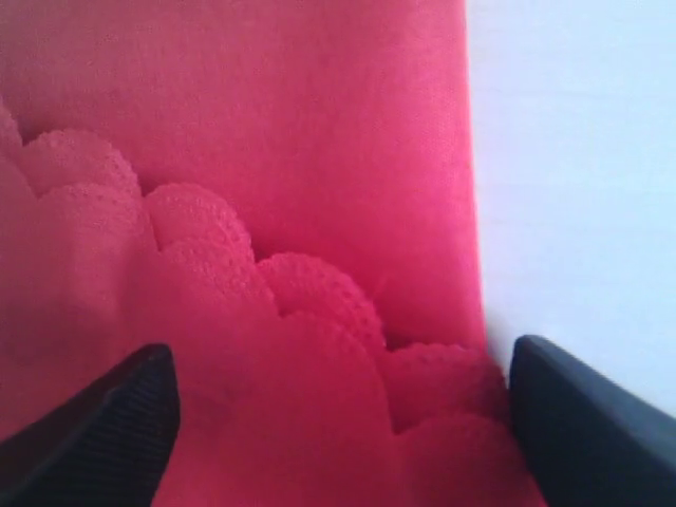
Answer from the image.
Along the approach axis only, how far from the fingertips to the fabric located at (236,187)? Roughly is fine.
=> 2 centimetres
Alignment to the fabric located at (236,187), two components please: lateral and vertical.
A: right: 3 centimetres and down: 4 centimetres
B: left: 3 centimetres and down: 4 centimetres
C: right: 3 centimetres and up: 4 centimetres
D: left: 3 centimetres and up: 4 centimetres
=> D
